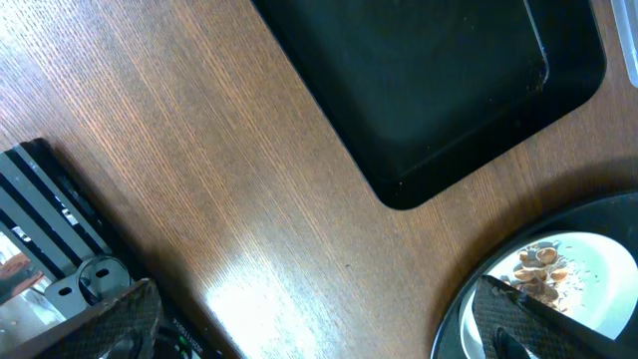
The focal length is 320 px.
Give me the direct distance from the plate at pixel (601, 282) to the point at (302, 183). Answer in cm. A rough figure will do. Write numbers in words. Answer: Thirty-three centimetres.
whats closer to the camera the point at (151, 224) or the plate at pixel (601, 282) Answer: The point at (151, 224).
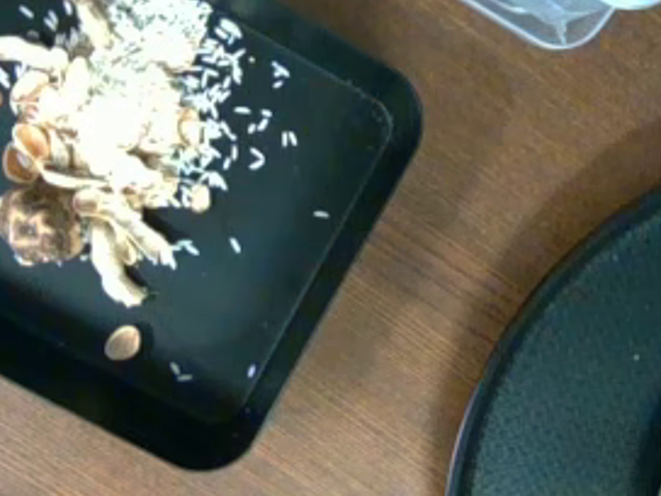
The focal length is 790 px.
Give me the direct distance from the point at (57, 358) to the point at (475, 368). Answer in cm. A rough figure will do. Write numbers in words. Answer: Nineteen centimetres.
